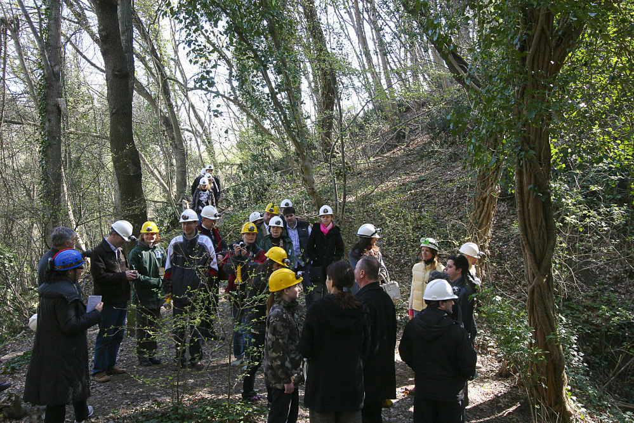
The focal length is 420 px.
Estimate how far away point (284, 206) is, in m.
7.197
